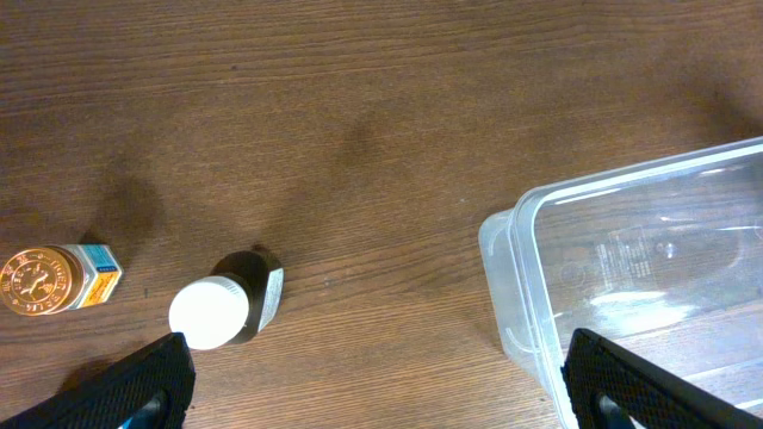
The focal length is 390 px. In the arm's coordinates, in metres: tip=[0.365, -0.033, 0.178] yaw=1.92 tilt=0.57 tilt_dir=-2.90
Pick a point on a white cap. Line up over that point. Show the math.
White cap: pixel (210, 304)
Where the gripper would land: (363, 289)
Offset right in the picture ~ -0.067 m
Offset up in the picture ~ 0.002 m
Picture right, in the arm's axes = (cos(yaw), sin(yaw)) = (cos(1.92), sin(1.92)) = (-0.342, 0.940)
Picture up, in the arm's axes = (-sin(yaw), cos(yaw)) = (-0.940, -0.342)
Move = offset right * picture right + offset up * picture up = -0.067 * (-0.342, 0.940) + 0.002 * (-0.940, -0.342) = (0.021, -0.064) m
Target = tip + move = (0.365, -0.033) + (0.021, -0.064) = (0.386, -0.097) m
Length of the move = sqrt(0.021**2 + (-0.064)**2) = 0.067 m
Lined up to begin with (within 0.02 m)? 0.067 >= 0.02, so no
